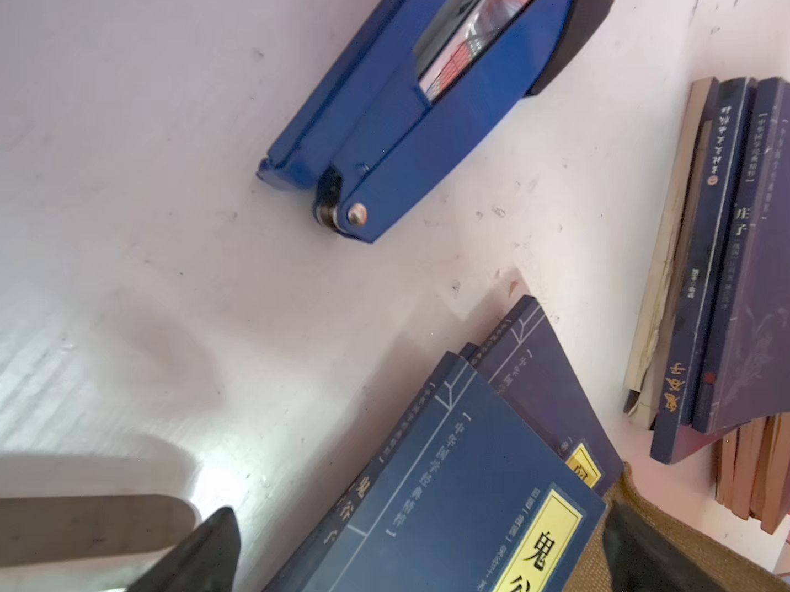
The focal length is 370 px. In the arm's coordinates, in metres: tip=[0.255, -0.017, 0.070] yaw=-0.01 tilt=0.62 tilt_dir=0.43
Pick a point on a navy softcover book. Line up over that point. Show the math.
Navy softcover book: pixel (520, 360)
Spot straight below the gripper: (333, 427)
Error right in the image ≈ 0.081 m
Error up in the image ≈ 0.016 m
Image right, in the arm's axes = (cos(yaw), sin(yaw)) = (cos(-0.01), sin(-0.01)) = (1.000, -0.010)
Image up, in the arm's axes = (-sin(yaw), cos(yaw)) = (0.010, 1.000)
Move = error right · image right + error up · image up = 0.081 · (1.000, -0.010) + 0.016 · (0.010, 1.000) = (0.081, 0.015) m
Target = tip + move = (0.255, -0.017) + (0.081, 0.015) = (0.336, -0.002) m
Length of the move = √(0.081² + 0.015²) = 0.082 m
Lined up before moving (within 0.02 m)? 0.082 ≥ 0.02, so no
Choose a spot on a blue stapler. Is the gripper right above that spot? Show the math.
Blue stapler: pixel (442, 59)
Spot straight below the gripper: (333, 427)
Error right in the image ≈ 0.032 m
Error up in the image ≈ 0.118 m
Image right, in the arm's axes = (cos(yaw), sin(yaw)) = (cos(-0.01), sin(-0.01)) = (1.000, -0.010)
Image up, in the arm's axes = (-sin(yaw), cos(yaw)) = (0.010, 1.000)
Move = error right · image right + error up · image up = 0.032 · (1.000, -0.010) + 0.118 · (0.010, 1.000) = (0.033, 0.118) m
Target = tip + move = (0.255, -0.017) + (0.033, 0.118) = (0.288, 0.101) m
Length of the move = √(0.033² + 0.118²) = 0.123 m
Lined up (within 0.02 m)? 0.123 ≥ 0.02, so no
